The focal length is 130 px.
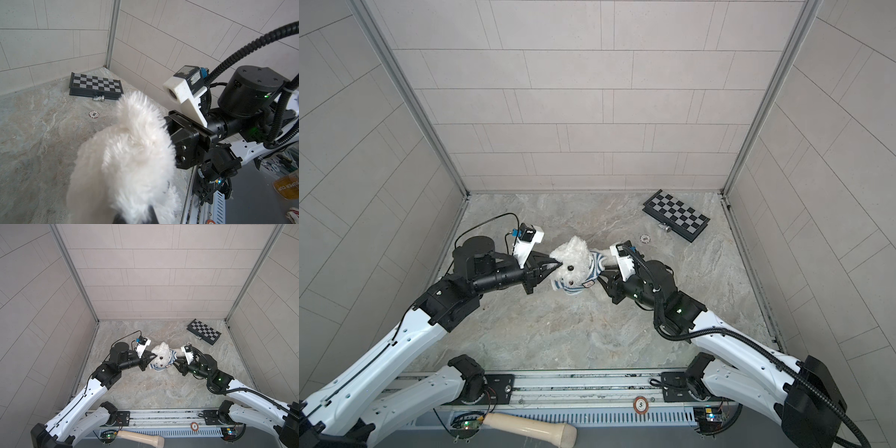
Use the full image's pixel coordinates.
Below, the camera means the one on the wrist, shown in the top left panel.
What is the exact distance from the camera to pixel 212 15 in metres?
0.578

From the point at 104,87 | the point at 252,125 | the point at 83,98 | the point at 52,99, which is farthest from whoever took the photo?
the point at 104,87

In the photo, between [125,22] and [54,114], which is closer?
[54,114]

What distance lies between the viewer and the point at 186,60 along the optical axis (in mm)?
681

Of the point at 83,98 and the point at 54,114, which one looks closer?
the point at 54,114

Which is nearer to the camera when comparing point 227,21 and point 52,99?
point 52,99

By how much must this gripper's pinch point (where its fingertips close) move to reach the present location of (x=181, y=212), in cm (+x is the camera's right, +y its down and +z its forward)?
(10.8, 23.4, 29.2)

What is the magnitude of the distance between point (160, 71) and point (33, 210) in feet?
2.445

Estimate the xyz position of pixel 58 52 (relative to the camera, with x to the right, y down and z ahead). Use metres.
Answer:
(-0.418, -0.254, 0.540)

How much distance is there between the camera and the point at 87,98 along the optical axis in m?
0.563

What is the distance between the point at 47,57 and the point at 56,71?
0.074 m

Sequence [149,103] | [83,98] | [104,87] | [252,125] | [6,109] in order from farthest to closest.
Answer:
[104,87] → [83,98] → [6,109] → [252,125] → [149,103]

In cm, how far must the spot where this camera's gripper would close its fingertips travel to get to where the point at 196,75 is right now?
14.8

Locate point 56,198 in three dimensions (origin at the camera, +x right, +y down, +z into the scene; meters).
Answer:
(-0.234, 0.202, 0.278)

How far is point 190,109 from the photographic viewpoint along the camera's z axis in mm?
197

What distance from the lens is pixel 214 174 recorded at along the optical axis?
465 millimetres

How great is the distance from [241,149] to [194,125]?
297mm

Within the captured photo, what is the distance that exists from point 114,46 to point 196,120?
30.83 inches

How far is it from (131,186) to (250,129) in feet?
0.864

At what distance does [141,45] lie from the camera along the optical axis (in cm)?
74.1

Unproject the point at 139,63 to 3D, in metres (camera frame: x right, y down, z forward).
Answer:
(-0.066, -0.276, 0.788)

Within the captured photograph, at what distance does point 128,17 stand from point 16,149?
749 mm

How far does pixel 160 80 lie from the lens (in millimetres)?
781

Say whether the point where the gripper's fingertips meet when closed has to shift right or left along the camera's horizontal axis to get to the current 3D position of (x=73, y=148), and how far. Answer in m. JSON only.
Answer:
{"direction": "left", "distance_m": 0.241}

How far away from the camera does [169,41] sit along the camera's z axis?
67.8 cm

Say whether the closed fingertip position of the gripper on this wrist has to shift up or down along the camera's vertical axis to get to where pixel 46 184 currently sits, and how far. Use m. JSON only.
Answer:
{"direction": "down", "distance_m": 0.121}

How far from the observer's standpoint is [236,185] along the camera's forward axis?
544mm
